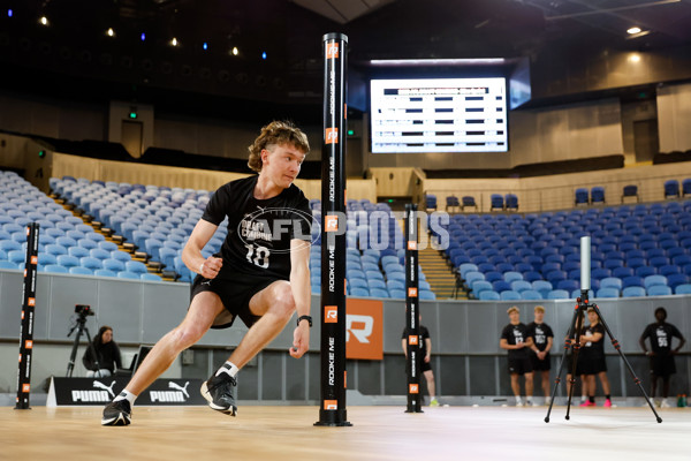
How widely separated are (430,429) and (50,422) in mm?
2874

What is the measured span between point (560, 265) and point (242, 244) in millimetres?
14116

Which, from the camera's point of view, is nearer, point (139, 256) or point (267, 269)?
point (267, 269)

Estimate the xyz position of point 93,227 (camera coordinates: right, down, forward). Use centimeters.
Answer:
(-595, -7, 1770)

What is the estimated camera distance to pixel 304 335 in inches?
187

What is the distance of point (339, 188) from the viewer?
18.9ft

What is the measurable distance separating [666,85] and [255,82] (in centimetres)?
1369

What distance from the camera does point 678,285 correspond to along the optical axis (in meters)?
15.8

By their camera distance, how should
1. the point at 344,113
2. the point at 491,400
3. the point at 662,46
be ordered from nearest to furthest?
the point at 344,113
the point at 491,400
the point at 662,46

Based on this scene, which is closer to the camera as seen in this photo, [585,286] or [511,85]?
[585,286]

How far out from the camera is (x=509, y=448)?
336 centimetres

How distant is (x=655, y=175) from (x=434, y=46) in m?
8.18

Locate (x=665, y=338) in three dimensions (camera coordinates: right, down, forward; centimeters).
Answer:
(558, 188, 1307)

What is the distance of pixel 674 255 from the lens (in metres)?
17.3

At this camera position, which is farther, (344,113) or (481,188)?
(481,188)

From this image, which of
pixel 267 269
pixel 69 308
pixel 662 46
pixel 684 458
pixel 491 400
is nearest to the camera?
pixel 684 458

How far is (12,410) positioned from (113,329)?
4.09 m

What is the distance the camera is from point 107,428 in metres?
4.59

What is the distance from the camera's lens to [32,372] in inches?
465

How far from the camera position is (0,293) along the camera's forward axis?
11.6 metres

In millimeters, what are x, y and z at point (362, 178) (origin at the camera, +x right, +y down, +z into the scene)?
(581, -1824, 26078)

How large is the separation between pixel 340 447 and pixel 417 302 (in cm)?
606

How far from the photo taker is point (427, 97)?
79.1 feet
